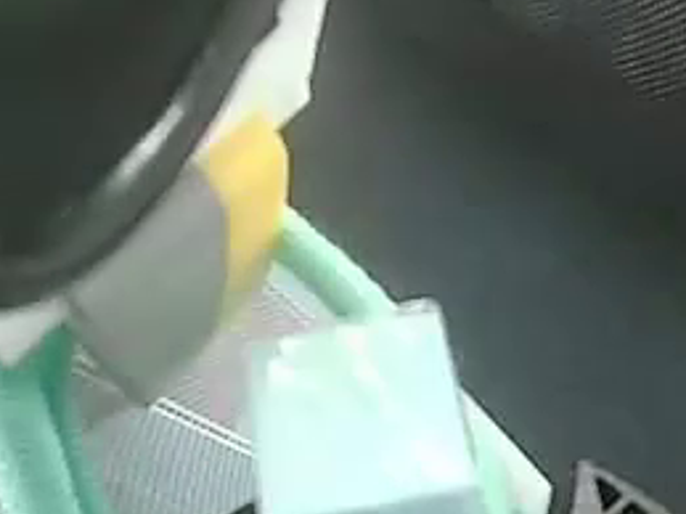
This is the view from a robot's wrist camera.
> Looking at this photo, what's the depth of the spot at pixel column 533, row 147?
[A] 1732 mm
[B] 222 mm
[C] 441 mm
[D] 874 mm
C
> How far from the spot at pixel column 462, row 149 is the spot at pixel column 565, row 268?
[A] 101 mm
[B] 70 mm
B
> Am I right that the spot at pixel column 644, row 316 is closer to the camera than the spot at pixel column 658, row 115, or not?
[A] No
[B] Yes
B
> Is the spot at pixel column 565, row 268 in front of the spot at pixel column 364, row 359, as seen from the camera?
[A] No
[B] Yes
A
